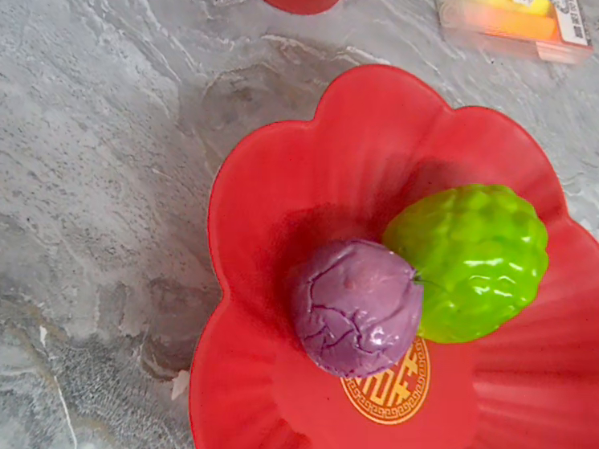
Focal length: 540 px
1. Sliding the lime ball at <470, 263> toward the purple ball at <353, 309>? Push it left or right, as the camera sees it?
left
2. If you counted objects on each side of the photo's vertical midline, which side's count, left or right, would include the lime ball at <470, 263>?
right
